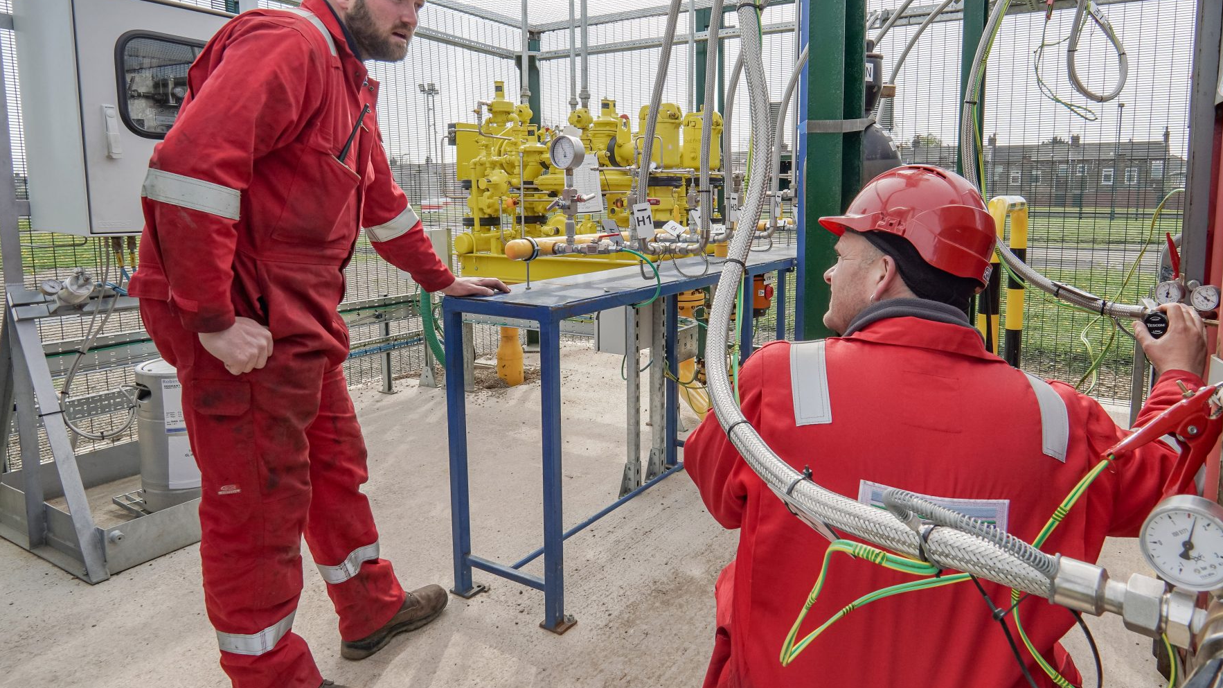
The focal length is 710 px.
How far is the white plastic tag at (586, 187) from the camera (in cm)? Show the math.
Edges: (586, 154), (593, 213)
Real span ≈ 31.3 cm
Span in the image = sqrt((593 - 586)^2 + (213 - 154)^2) = 59 px
Distance = focal length * real span / span in the image = 710 * 31.3 / 59 = 376.7 cm
